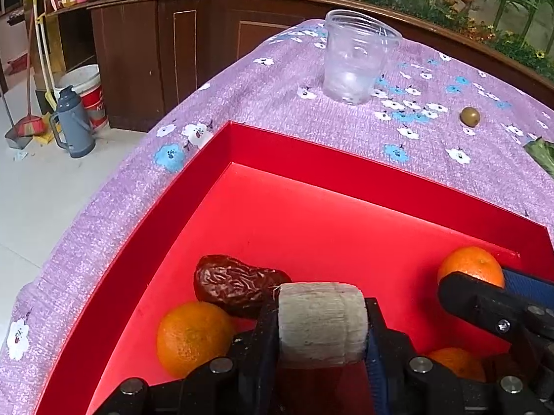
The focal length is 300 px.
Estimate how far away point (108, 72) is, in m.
1.08
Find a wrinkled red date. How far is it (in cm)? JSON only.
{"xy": [237, 284], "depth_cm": 12.1}
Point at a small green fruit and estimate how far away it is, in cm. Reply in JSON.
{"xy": [469, 114], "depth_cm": 31.5}
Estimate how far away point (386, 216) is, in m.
0.19
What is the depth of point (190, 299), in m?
0.14
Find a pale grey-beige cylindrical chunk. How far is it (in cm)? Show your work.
Pixel: (322, 324)
Edge pixels: (278, 326), (368, 324)
Size in the image = √((368 − 278)² + (326 − 324)²) = 90 px
True size ≈ 3.0 cm
Distance from the camera = focal length × true size ÷ size in the image = 300 × 3.0 ÷ 90 = 10.0 cm
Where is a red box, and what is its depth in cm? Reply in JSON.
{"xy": [371, 170], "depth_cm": 18.1}
